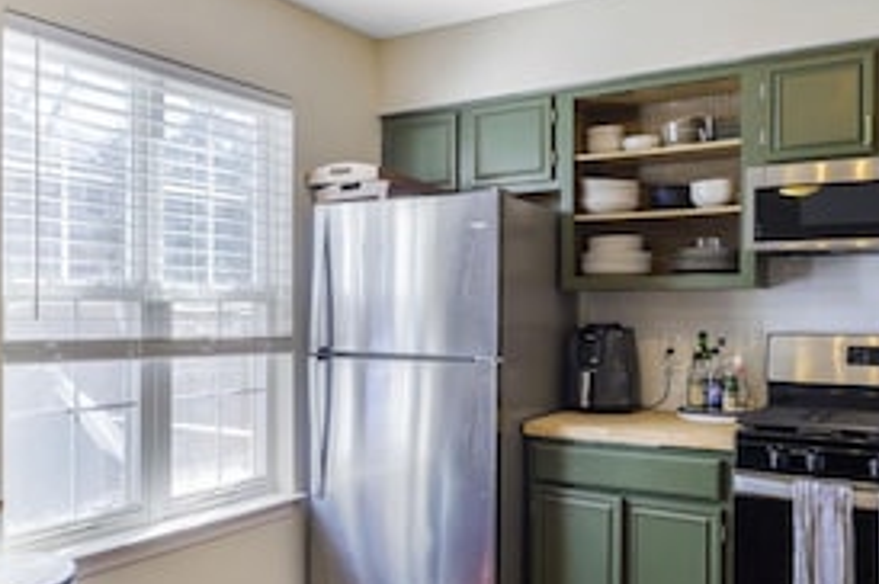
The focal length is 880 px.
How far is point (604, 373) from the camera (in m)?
3.471
